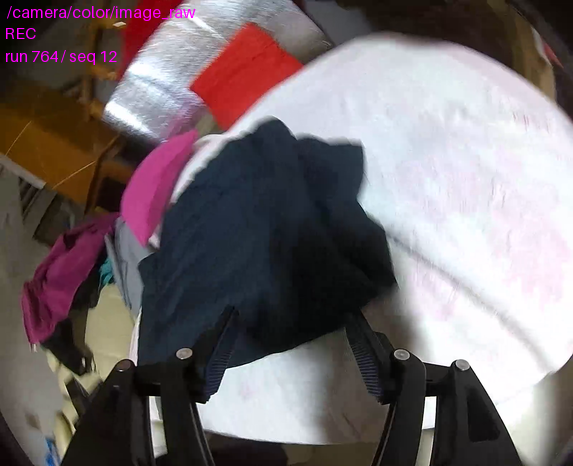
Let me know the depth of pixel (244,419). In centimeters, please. 19.1 cm
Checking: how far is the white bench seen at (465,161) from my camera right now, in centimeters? 12.9 cm
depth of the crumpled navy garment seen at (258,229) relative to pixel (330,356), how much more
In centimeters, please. 6.3 cm
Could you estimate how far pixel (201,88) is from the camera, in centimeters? 66.2 cm
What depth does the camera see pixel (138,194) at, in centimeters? 56.1 cm
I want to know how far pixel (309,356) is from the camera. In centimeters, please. 17.2 cm
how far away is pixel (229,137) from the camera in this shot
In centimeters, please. 59.1 cm
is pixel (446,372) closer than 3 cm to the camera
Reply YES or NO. NO
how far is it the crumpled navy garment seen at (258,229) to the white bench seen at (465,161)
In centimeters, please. 21.0 cm
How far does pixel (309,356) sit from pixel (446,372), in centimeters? 12.7 cm
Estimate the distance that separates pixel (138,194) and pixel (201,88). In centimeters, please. 50.8 cm
